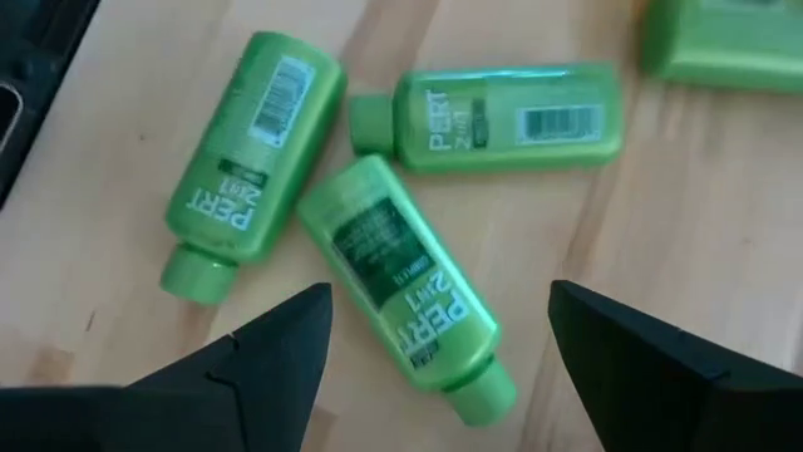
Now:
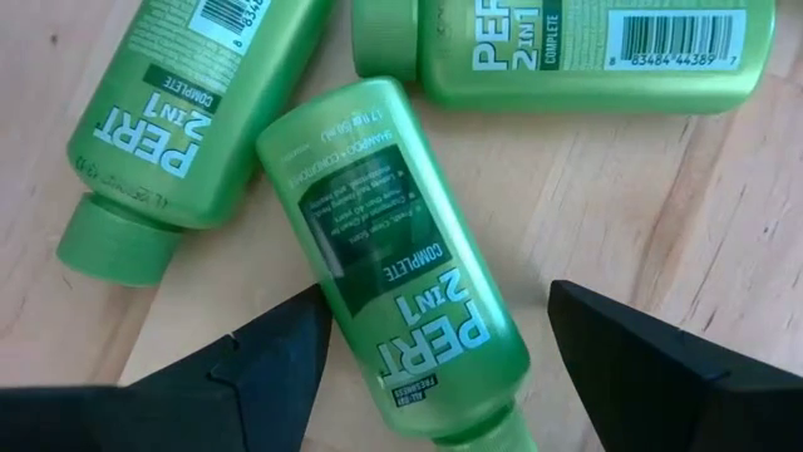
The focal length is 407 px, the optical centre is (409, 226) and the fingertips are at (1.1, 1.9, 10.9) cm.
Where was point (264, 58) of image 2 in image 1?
[293, 149]
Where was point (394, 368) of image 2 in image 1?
[409, 342]
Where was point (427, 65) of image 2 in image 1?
[401, 147]
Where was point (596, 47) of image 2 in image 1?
[509, 131]
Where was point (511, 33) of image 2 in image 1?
[452, 126]
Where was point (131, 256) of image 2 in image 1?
[205, 284]
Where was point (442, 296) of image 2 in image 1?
[433, 289]
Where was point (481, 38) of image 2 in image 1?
[433, 130]
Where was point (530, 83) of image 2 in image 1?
[468, 156]
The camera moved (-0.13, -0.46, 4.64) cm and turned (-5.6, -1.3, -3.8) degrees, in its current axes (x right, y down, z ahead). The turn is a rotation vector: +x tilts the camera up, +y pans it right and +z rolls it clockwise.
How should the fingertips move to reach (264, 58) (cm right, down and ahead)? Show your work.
Match in image 1: (293, 149)
Lens distortion: small
Corrected for the turn = (293, 149) rotated by (5.6, 1.3, 3.8) degrees = (307, 100)
Parallax in x = 307 - 264 = 43 px
Pixels from centre = 307 - 409 = -102 px
Depth = (focal length * move right - pixels from centre * move ahead) / parallax = (407 * (-0.13) - (-102) * 4.64) / 43 = (-52.91 - (-473.28)) / 43 = 420.37 / 43 = 9.8 cm
Right of the camera = (x - centre x) * depth / focal length = (264 - 409) * 9.8 / 407 = -3.5 cm
Down from the camera = (y - centre y) * depth / focal length = (58 - 226) * 9.8 / 407 = -4.0 cm
Offset = (right, down, depth) - fingertips = (-3.5, -4.0, 9.8) - (1.1, 1.9, 10.9) = (-4.6, -5.9, -1.1) cm
Would closing now pinch that exact spot? no
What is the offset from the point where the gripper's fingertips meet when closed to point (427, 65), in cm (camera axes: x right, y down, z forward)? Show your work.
Match in image 1: (401, 147)
Lens distortion: small
Corrected for the turn = (401, 147) rotated by (5.6, 1.3, 3.8) degrees = (417, 105)
Parallax in y = 105 - 65 = 40 px
Pixels from centre = 105 - 226 = -121 px
Depth = (focal length * move down - pixels from centre * move ahead) / parallax = (407 * (-0.46) - (-121) * 4.64) / 40 = (-187.22 - (-561.44)) / 40 = 374.22 / 40 = 9.4 cm
Right of the camera = (x - centre x) * depth / focal length = (427 - 409) * 9.4 / 407 = 0.4 cm
Down from the camera = (y - centre y) * depth / focal length = (65 - 226) * 9.4 / 407 = -3.7 cm
Offset = (right, down, depth) - fingertips = (0.4, -3.7, 9.4) - (1.1, 1.9, 10.9) = (-0.7, -5.6, -1.5) cm
Would closing now pinch that exact spot? no
